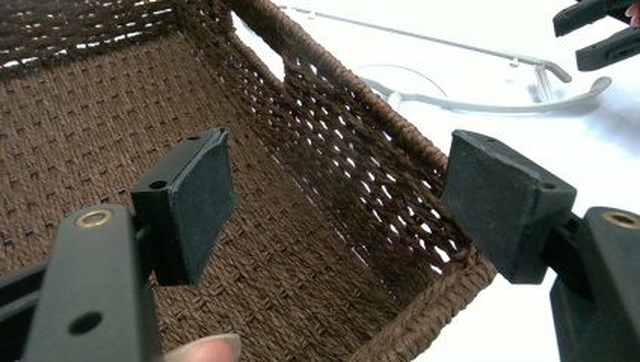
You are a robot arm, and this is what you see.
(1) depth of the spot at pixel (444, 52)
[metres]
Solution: 0.389 metres
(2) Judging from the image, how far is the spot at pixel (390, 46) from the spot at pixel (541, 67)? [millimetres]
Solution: 180 millimetres
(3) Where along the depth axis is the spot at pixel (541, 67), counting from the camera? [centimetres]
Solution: 38.4 centimetres
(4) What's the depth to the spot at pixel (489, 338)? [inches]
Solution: 8.1 inches
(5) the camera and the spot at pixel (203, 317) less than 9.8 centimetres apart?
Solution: no
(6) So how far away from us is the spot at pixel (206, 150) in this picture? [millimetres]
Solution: 94 millimetres
